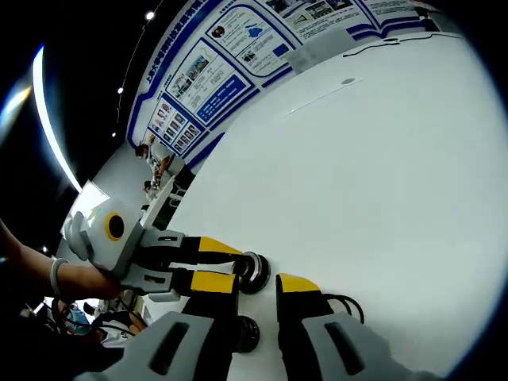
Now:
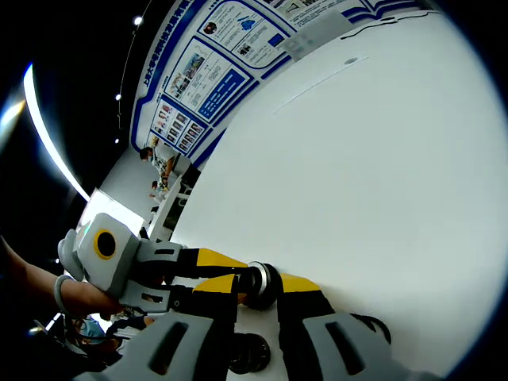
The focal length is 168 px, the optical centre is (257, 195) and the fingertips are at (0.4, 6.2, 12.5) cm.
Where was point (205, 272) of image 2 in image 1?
[204, 258]
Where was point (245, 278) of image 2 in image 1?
[240, 266]
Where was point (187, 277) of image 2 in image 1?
[187, 263]
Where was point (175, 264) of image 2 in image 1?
[178, 250]
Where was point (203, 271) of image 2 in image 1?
[203, 256]
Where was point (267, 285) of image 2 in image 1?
[258, 273]
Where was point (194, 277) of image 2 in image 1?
[193, 263]
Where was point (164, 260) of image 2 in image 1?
[168, 246]
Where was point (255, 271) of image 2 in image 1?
[249, 259]
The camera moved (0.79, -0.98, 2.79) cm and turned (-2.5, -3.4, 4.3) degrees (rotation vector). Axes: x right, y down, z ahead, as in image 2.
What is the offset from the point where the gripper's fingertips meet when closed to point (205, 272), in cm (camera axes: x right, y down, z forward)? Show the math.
Match in image 1: (204, 258)
Lens distortion: too large to triangulate
Depth by eye ≈ 13.8 cm
Right of the camera ≈ -4.8 cm
Down from the camera ≈ 7.0 cm
Offset = (right, down, depth) - fingertips = (-4.8, 7.0, 13.8) - (0.4, 6.2, 12.5) = (-5.2, 0.8, 1.3) cm
Would the fingertips close on that exact spot? no
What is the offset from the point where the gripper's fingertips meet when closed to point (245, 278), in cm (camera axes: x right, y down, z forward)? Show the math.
Match in image 1: (240, 266)
Lens distortion: too large to triangulate
Depth by eye ≈ 13.2 cm
Right of the camera ≈ -1.0 cm
Down from the camera ≈ 7.1 cm
Offset = (right, down, depth) - fingertips = (-1.0, 7.1, 13.2) - (0.4, 6.2, 12.5) = (-1.4, 0.9, 0.7) cm
Would the fingertips close on that exact spot? maybe
